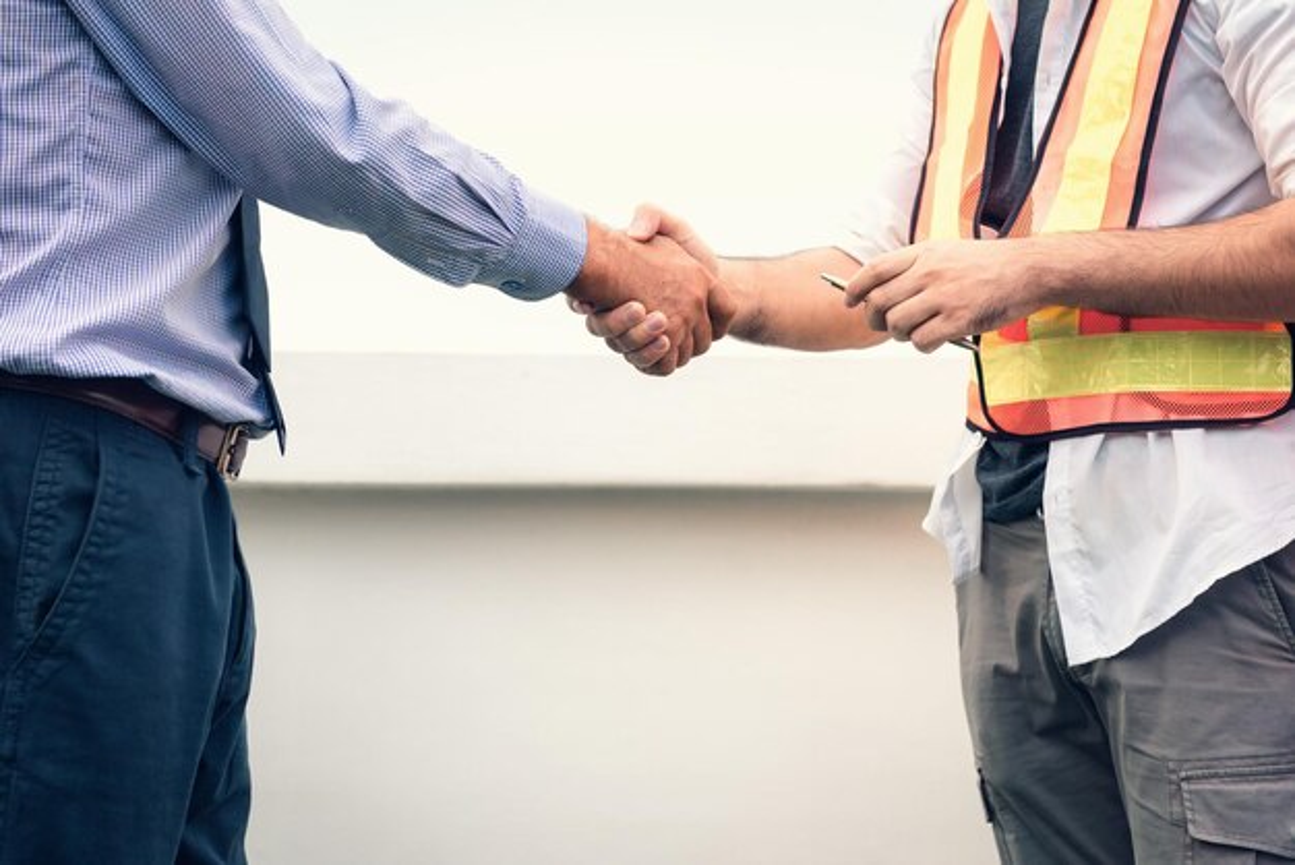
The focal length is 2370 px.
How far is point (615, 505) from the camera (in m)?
2.718
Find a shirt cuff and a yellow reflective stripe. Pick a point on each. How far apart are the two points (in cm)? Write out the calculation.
Shirt cuff: pixel (540, 251), depth ≈ 210.1 cm
Yellow reflective stripe: pixel (1134, 365), depth ≈ 197.5 cm
Gap across the image ≈ 51.1 cm
Depth gap = 210.1 - 197.5 = 12.6 cm
Straight-line distance = sqrt(gap across the image^2 + depth gap^2) = sqrt(51.1^2 + 12.6^2) = 52.6 cm
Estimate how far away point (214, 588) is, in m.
1.871
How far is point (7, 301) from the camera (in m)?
1.764
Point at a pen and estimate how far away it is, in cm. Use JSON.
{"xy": [842, 286], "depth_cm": 208.9}
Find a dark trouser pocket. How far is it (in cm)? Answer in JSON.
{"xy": [58, 541], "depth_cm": 176.9}
